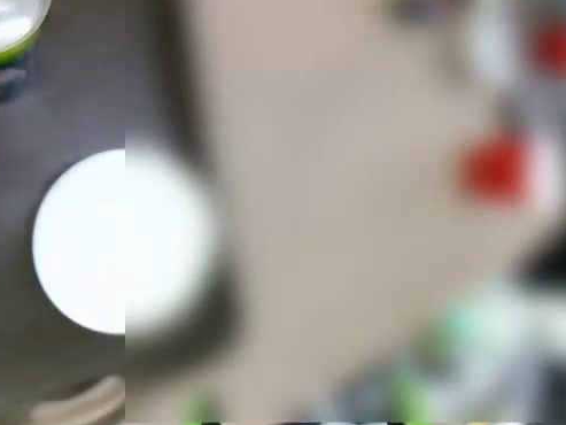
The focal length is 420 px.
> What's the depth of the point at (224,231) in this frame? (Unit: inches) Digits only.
13.3
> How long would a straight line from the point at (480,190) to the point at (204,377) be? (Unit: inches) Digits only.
17.1
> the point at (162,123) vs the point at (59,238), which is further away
point at (162,123)
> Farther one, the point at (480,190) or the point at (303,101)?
point at (480,190)
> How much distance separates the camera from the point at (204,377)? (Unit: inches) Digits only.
13.3
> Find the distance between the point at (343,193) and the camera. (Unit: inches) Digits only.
16.0
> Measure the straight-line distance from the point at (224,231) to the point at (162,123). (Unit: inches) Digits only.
4.0
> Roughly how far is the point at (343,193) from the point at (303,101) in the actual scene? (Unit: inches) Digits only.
3.9
